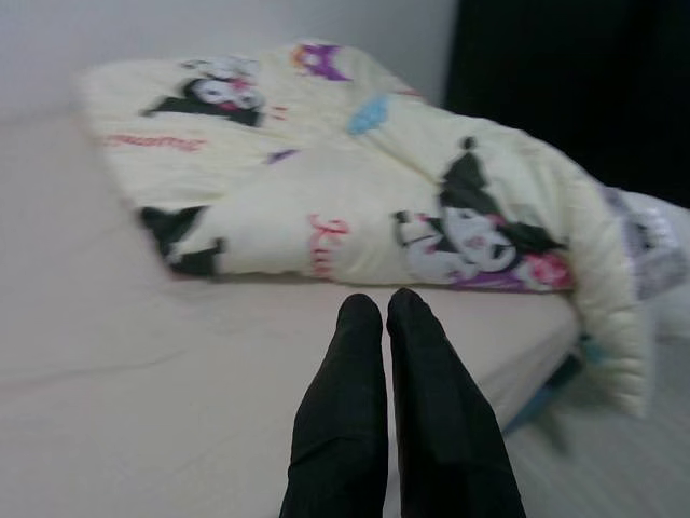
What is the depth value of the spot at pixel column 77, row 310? About 52.4 cm
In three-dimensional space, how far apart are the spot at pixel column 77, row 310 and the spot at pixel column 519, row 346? About 53.4 cm
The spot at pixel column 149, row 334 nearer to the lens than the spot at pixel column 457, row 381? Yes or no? No
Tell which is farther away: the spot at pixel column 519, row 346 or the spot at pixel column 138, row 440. The spot at pixel column 519, row 346
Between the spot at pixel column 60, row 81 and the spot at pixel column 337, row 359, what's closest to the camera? The spot at pixel column 337, row 359
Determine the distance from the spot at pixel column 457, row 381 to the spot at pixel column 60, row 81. About 102.9 cm
